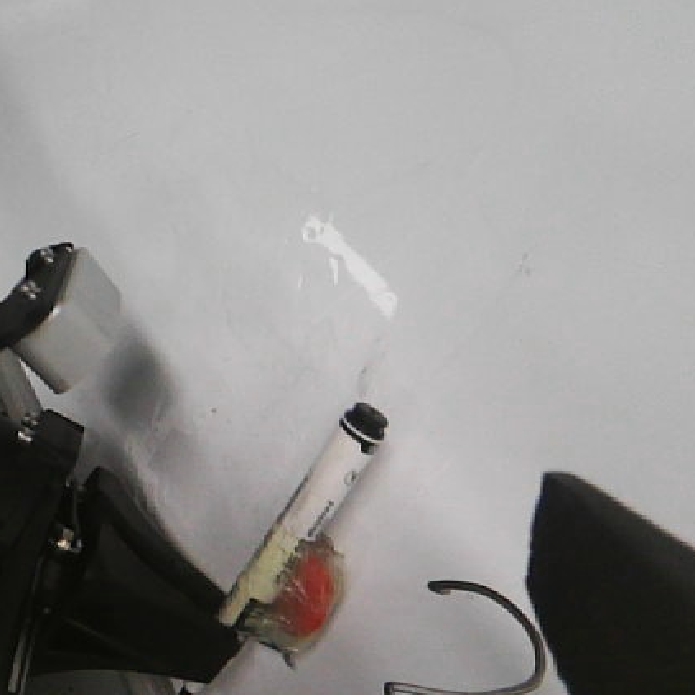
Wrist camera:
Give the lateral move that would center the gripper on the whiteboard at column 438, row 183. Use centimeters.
Right 7.8 centimeters.
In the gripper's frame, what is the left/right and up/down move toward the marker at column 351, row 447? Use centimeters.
Right 4.1 centimeters / down 6.8 centimeters.
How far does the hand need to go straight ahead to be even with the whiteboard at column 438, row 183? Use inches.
8.0 inches.
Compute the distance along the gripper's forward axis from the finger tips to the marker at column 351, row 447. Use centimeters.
14.8 centimeters.
